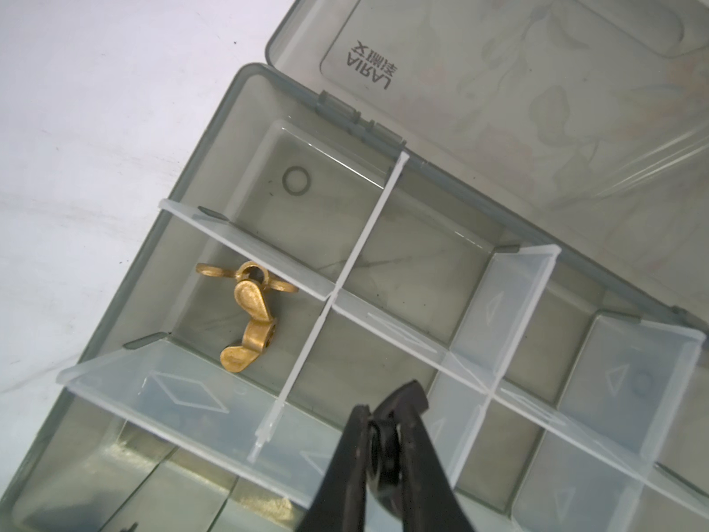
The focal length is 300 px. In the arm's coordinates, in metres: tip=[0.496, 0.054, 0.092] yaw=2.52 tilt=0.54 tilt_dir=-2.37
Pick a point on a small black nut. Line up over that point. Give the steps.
Small black nut: pixel (383, 454)
Where the gripper would land: (385, 426)
Gap right in the picture ≈ -0.002 m
Gap up in the picture ≈ 0.001 m
Picture right, in the arm's axes = (cos(yaw), sin(yaw)) = (cos(2.52), sin(2.52)) = (-0.813, 0.582)
Picture up, in the arm's axes = (-sin(yaw), cos(yaw)) = (-0.582, -0.813)
Move = gap right × picture right + gap up × picture up = -0.002 × (-0.813, 0.582) + 0.001 × (-0.582, -0.813) = (0.001, -0.002) m
Goal = tip + move = (0.496, 0.054) + (0.001, -0.002) = (0.497, 0.052) m
Distance to move = √(0.001² + (-0.002)²) = 0.002 m
Lined up before moving (within 0.02 m)? 0.002 < 0.02, so yes
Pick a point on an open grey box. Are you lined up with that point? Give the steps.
Open grey box: pixel (188, 183)
Where the gripper would land: (385, 426)
Gap right in the picture ≈ -0.079 m
Gap up in the picture ≈ 0.079 m
Picture right, in the arm's axes = (cos(yaw), sin(yaw)) = (cos(2.52), sin(2.52)) = (-0.813, 0.582)
Picture up, in the arm's axes = (-sin(yaw), cos(yaw)) = (-0.582, -0.813)
Move = gap right × picture right + gap up × picture up = -0.079 × (-0.813, 0.582) + 0.079 × (-0.582, -0.813) = (0.018, -0.110) m
Goal = tip + move = (0.496, 0.054) + (0.018, -0.110) = (0.514, -0.056) m
Distance to move = √(0.018² + (-0.110)²) = 0.111 m
Lined up (within 0.02 m)? 0.111 ≥ 0.02, so no
